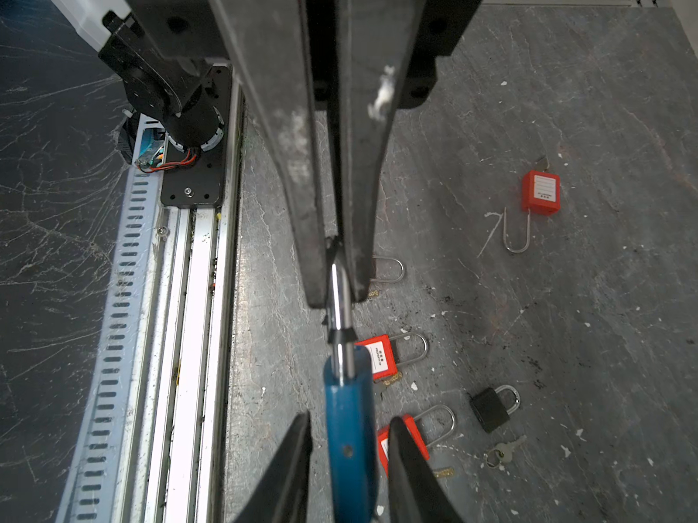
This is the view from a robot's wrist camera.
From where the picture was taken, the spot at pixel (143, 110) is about 0.287 metres away.
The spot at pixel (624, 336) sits 0.344 metres from the camera.
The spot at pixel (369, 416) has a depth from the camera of 0.079 metres.
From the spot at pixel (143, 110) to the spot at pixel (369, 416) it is 0.341 metres.
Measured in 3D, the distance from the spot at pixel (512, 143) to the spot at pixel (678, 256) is 0.243 metres.
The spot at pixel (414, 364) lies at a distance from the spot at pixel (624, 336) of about 0.253 metres.
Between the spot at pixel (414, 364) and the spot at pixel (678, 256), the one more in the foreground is the spot at pixel (414, 364).
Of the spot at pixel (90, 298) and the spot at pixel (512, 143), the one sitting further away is the spot at pixel (512, 143).
